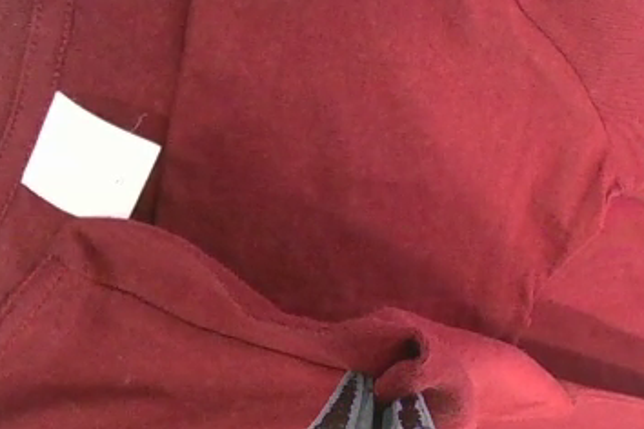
Q1. Would the test x < width / 2 evaluate to true for the small white label at pixel (91, 169)?
A1. yes

Q2. Would shoving the t-shirt at pixel (472, 169) leftward bring it closer to the middle of the picture?
A2. yes

